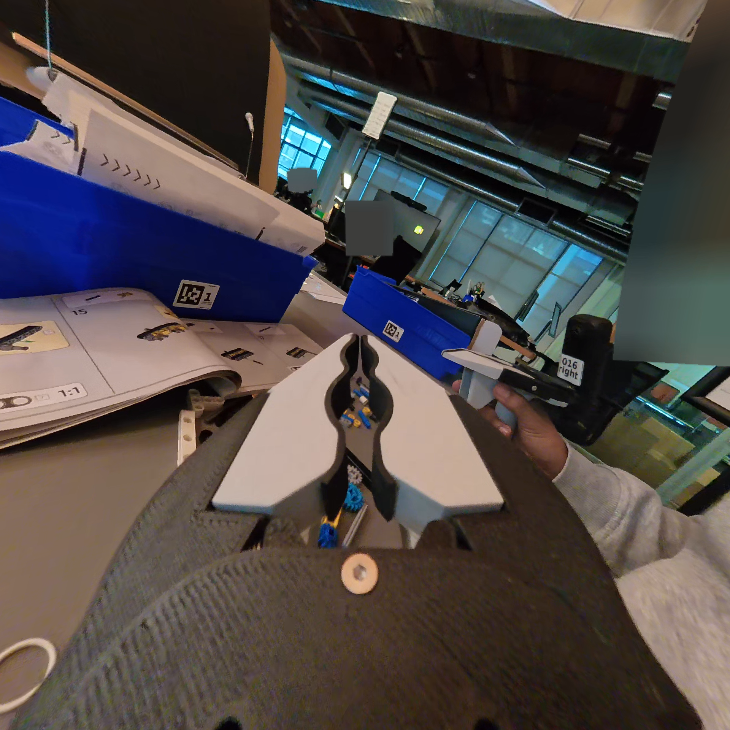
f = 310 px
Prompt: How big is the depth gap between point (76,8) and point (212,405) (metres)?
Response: 0.067

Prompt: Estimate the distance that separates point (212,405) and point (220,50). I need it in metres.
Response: 0.475

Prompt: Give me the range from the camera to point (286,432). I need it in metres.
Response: 0.082

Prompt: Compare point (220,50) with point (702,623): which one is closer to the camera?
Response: point (702,623)

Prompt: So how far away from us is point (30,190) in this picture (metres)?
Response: 0.176

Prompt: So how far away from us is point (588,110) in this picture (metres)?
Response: 3.375

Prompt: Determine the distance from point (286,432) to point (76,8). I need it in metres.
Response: 0.477

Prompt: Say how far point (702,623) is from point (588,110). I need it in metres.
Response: 4.903

